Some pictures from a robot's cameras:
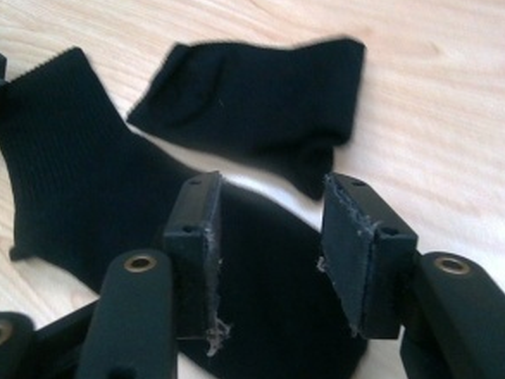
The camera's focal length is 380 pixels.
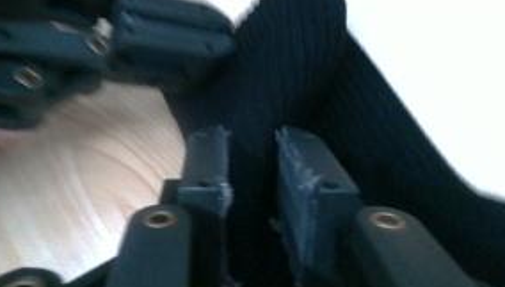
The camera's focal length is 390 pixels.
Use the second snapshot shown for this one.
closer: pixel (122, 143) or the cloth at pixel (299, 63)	The cloth at pixel (299, 63).
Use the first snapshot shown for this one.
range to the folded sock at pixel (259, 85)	215 mm.
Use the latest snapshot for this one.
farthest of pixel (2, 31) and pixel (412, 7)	Pixel (412, 7).
